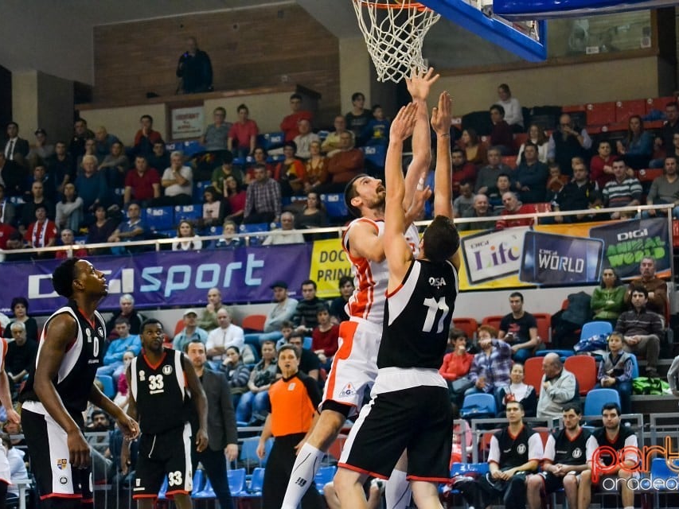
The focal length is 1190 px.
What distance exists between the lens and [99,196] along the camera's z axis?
71.9 feet

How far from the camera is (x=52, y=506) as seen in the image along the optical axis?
7269 millimetres

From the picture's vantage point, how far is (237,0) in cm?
2535

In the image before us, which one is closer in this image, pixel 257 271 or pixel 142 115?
pixel 257 271

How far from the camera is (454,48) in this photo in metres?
23.6

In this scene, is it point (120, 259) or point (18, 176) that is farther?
point (18, 176)

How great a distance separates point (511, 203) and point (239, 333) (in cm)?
443

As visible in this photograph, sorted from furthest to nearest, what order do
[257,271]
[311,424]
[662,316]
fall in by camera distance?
[257,271]
[662,316]
[311,424]

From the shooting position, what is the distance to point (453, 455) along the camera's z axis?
13584mm

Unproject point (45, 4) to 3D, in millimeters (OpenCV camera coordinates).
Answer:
(-6229, -5309, 25323)

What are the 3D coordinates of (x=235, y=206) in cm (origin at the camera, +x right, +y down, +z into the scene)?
(-179, -83, 2050)

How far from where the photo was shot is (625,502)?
40.0ft

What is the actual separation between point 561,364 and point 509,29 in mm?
5616

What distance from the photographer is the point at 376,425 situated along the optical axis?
6711 millimetres

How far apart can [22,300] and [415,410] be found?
13.0 m

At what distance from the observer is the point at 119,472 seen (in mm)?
14590

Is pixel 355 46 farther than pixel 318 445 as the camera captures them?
Yes

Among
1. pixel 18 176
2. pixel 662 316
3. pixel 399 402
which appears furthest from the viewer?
pixel 18 176

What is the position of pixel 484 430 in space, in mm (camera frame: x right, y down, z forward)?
(1655, 2015, 13638)

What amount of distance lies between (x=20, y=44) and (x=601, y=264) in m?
14.0

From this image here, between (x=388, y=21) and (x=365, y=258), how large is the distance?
3.97 meters

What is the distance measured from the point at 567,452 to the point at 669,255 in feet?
14.8

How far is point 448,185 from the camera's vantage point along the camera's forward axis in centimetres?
736
